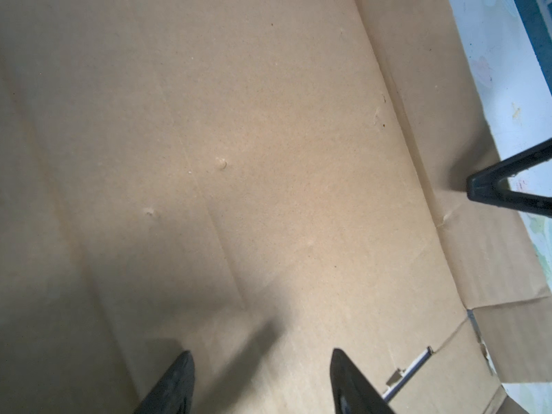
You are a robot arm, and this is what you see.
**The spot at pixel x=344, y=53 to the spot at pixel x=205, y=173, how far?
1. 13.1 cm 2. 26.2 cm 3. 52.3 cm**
1

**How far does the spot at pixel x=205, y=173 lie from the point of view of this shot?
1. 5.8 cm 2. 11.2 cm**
2

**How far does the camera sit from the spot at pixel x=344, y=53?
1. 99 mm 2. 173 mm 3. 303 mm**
2

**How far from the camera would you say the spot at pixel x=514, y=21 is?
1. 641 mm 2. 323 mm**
2

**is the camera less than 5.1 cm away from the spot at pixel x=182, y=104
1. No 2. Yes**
1

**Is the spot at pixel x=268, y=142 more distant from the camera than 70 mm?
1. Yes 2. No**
1

